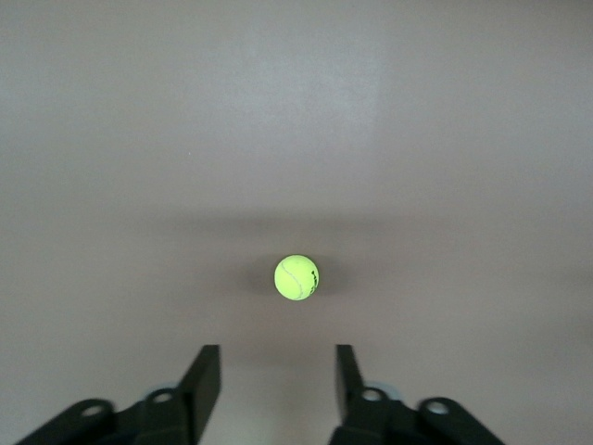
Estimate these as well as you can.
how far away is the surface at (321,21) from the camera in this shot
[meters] 0.478 meters
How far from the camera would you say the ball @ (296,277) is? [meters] 0.499 meters
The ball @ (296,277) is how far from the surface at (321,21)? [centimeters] 34.7 centimeters
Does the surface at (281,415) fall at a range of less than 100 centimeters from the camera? Yep
